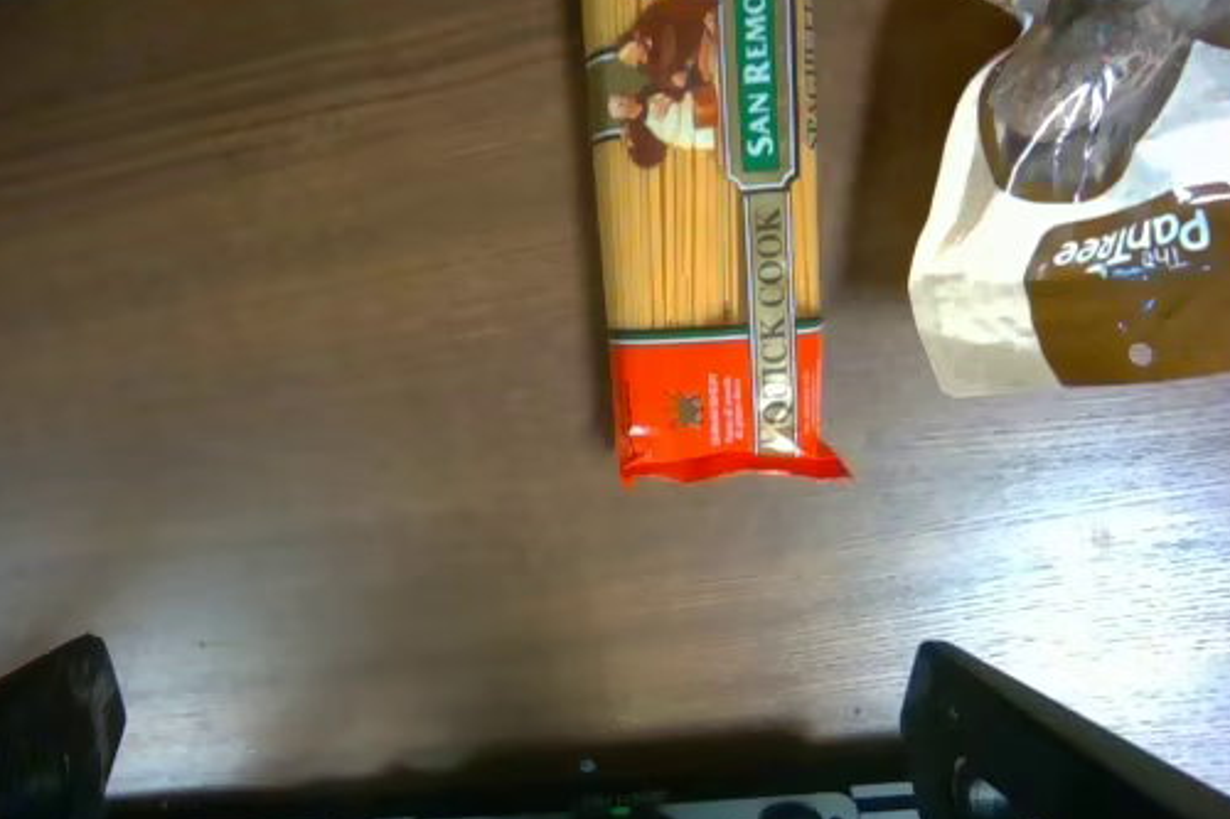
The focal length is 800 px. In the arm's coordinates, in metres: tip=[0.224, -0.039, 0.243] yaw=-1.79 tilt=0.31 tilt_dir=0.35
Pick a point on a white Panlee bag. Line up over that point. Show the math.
White Panlee bag: at (1100, 242)
Going straight down, the gripper lands at: (615, 379)
Error right in the picture ≈ 0.168 m
Error up in the picture ≈ 0.055 m
Picture right, in the arm's axes = (cos(yaw), sin(yaw)) = (cos(-1.79), sin(-1.79)) = (-0.217, -0.976)
Picture up, in the arm's axes = (-sin(yaw), cos(yaw)) = (0.976, -0.217)
Move = error right * picture right + error up * picture up = 0.168 * (-0.217, -0.976) + 0.055 * (0.976, -0.217) = (0.017, -0.176) m
Goal = tip + move = (0.224, -0.039) + (0.017, -0.176) = (0.241, -0.215) m
Length of the move = sqrt(0.017^2 + (-0.176)^2) = 0.177 m
Lined up to begin with (within 0.02 m)? 0.177 >= 0.02, so no
